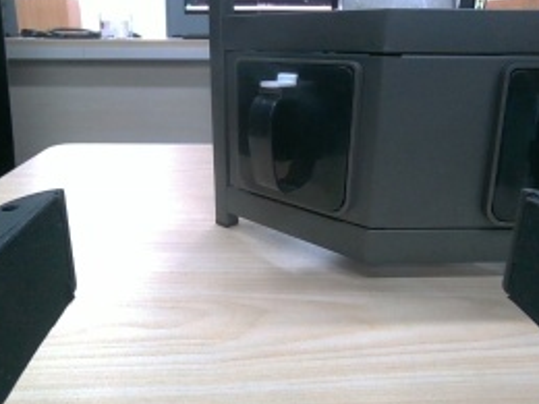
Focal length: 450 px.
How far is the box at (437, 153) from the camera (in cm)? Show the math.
True size ≈ 14.6 cm
Edge pixels: (424, 263), (455, 10)
Size in pixels = √((455 - 424)² + (263 - 10)²) = 255 px
Distance from the camera = focal length × true size / size in pixels = 450 × 14.6 / 255 = 25.8 cm
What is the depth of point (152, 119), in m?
1.674
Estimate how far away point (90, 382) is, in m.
0.194
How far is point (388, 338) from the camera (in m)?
0.226
